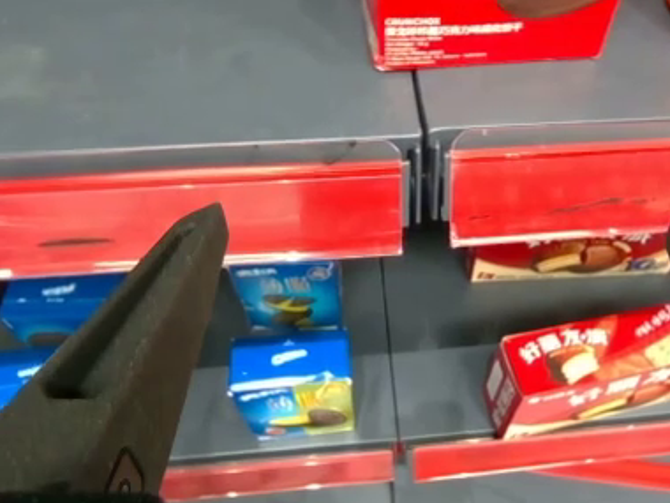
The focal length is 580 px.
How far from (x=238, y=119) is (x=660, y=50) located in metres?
0.189

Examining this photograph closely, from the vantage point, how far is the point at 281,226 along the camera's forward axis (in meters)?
0.238

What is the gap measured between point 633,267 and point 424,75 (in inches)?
20.39

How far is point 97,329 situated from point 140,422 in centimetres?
1.5

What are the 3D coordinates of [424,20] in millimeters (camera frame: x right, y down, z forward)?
(36, -93, 225)

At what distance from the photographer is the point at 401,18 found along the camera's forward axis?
0.225m

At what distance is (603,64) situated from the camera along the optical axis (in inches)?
9.34

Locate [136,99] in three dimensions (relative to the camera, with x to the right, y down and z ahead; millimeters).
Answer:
(-81, -63, 247)

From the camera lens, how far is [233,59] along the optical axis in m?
0.258

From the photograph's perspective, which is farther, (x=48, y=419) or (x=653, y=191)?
(x=653, y=191)

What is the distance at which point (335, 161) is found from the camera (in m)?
0.225

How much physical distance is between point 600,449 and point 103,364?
0.603 m

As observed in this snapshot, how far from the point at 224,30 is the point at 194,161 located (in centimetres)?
7.7

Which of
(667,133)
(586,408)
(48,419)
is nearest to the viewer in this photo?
(48,419)

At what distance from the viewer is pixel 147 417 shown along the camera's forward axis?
9.0 cm

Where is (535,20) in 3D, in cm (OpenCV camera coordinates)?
(8.2, -9.6, 22.5)

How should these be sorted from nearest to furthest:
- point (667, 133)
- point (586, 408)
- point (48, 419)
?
1. point (48, 419)
2. point (667, 133)
3. point (586, 408)

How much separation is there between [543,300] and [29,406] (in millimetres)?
631

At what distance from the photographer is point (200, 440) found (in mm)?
601

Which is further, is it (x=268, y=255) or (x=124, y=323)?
(x=268, y=255)

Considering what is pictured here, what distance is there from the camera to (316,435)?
23.13 inches

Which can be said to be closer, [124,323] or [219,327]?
[124,323]

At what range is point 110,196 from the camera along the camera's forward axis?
22.9 cm
